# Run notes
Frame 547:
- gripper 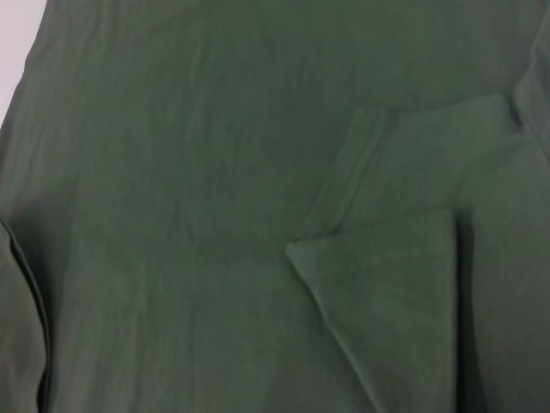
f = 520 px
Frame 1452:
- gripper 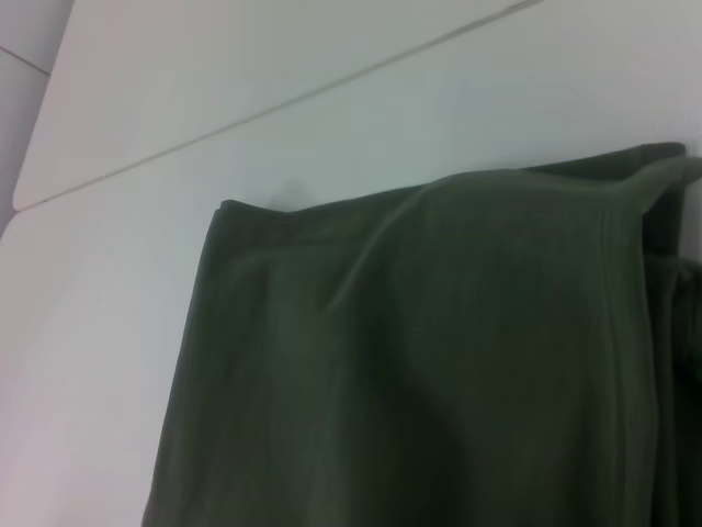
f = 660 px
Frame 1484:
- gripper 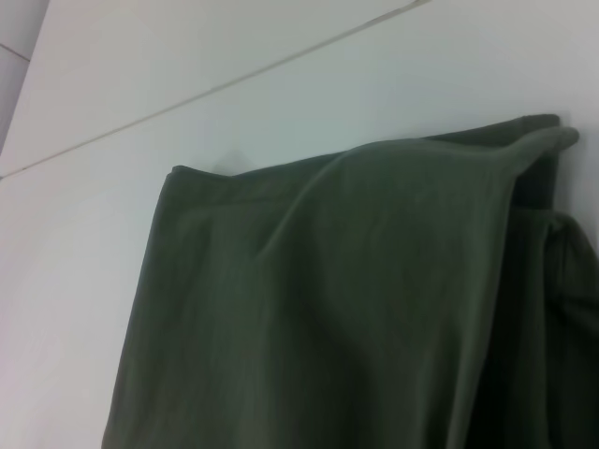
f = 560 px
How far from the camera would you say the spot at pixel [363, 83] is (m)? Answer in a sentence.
From where the picture was taken, the spot at pixel [363, 83] is about 0.332m away.
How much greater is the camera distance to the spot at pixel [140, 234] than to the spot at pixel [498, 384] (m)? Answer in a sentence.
The extra depth of the spot at pixel [140, 234] over the spot at pixel [498, 384] is 0.236m.
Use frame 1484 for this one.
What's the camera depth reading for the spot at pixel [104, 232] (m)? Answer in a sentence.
The photo places the spot at pixel [104, 232] at a depth of 0.476m.
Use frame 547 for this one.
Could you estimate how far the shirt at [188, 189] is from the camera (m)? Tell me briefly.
The depth of the shirt at [188, 189] is 0.348m.
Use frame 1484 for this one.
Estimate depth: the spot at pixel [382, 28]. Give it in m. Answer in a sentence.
The range from the camera to the spot at pixel [382, 28] is 0.337m.
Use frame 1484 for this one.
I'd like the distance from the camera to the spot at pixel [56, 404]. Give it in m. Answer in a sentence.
The photo places the spot at pixel [56, 404] at a depth of 0.433m.
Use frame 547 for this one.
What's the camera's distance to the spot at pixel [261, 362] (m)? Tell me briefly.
The scene depth at the spot at pixel [261, 362] is 0.264m.
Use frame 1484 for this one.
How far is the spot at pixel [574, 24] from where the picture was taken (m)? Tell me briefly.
The scene depth at the spot at pixel [574, 24] is 0.255m.
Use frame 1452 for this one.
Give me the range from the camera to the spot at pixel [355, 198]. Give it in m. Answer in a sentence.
Looking through the camera, the spot at pixel [355, 198] is about 0.348m away.
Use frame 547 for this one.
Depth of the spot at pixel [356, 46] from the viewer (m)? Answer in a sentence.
The distance between the lens and the spot at pixel [356, 46] is 0.313m.
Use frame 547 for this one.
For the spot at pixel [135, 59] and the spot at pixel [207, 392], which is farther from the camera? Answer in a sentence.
Out of the spot at pixel [135, 59] and the spot at pixel [207, 392], the one further from the camera is the spot at pixel [135, 59].
